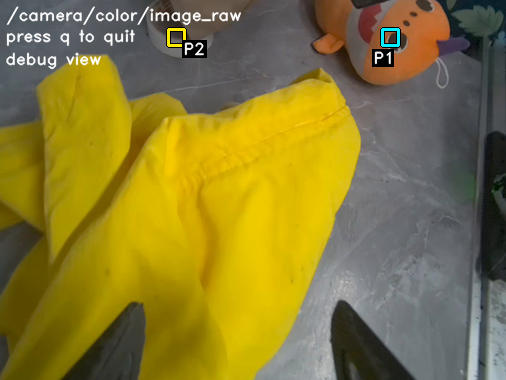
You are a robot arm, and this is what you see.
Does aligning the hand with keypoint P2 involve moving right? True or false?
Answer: False.
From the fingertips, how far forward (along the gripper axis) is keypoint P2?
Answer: 32.3 centimetres along the approach axis.
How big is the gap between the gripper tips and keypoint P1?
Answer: Around 37.0 centimetres, I'd say.
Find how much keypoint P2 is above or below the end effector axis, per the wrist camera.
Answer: I'd say 5.9 centimetres up.
